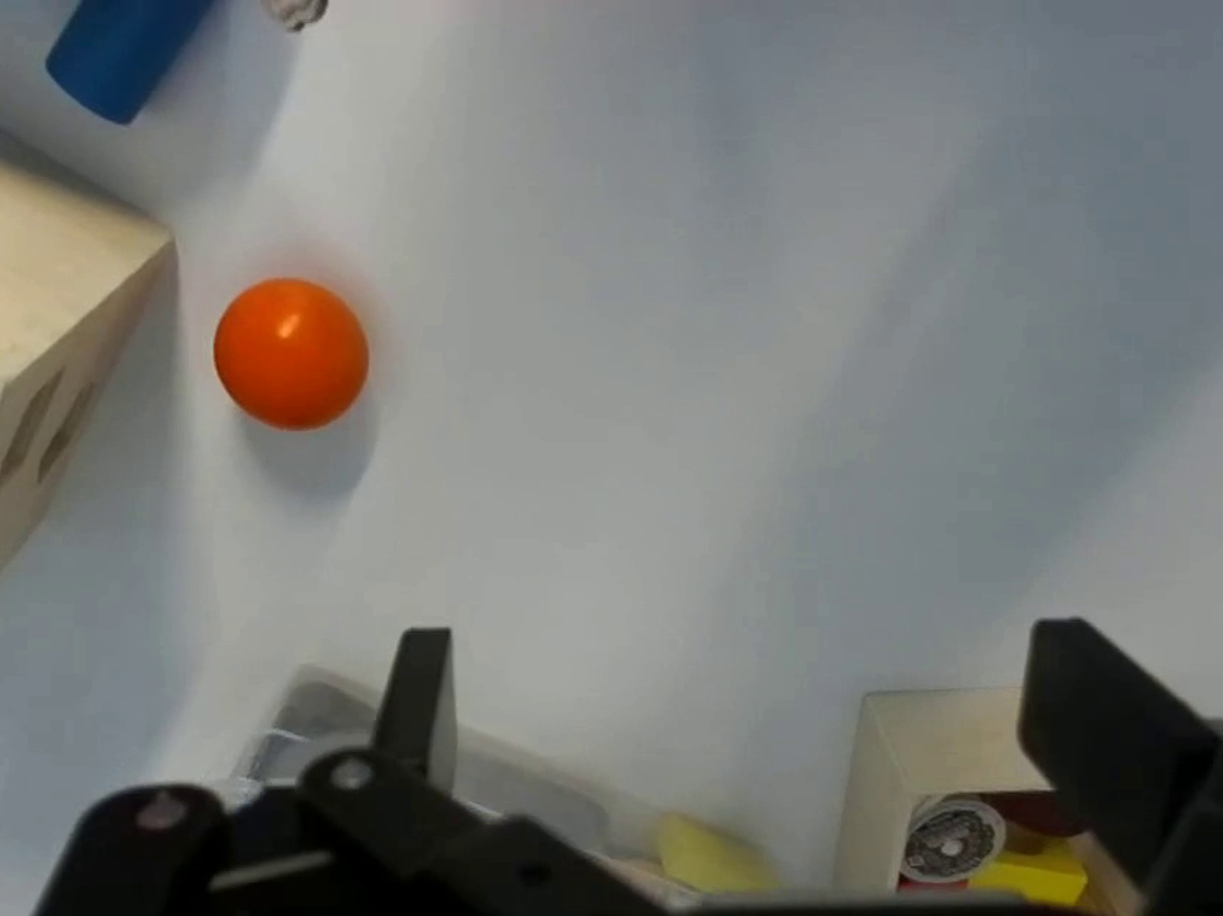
**What depth would a depth sensor at the camera report for the orange ball?**
35.7 cm

**Any idea how wide the orange ball is?**
5.2 cm

